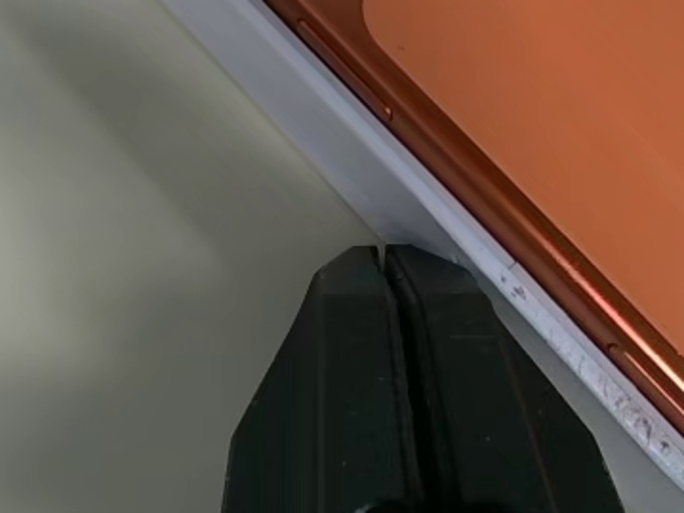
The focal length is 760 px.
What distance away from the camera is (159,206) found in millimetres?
105

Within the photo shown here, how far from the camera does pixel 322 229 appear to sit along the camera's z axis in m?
0.11

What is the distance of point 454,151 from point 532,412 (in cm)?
3.3

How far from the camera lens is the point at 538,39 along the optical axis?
0.302 feet

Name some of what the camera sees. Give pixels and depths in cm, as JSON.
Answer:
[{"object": "white box", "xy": [273, 61], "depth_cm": 9.3}]

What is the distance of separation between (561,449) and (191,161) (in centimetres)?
6.6

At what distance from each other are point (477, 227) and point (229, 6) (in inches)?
1.61

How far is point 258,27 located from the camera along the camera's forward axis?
0.297 feet

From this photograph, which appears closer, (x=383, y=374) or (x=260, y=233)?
(x=383, y=374)

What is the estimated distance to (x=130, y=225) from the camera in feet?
0.34

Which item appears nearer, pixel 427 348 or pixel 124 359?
pixel 427 348

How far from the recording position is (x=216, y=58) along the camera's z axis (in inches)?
4.10

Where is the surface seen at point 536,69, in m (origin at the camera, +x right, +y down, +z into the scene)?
(0.024, -0.023, 0.091)

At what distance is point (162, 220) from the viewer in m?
0.10

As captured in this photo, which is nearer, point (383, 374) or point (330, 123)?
point (383, 374)

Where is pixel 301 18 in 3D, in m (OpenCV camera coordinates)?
(-0.005, -0.029, 0.089)

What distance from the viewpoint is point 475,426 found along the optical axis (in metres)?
0.06

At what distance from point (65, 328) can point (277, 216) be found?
0.107 ft
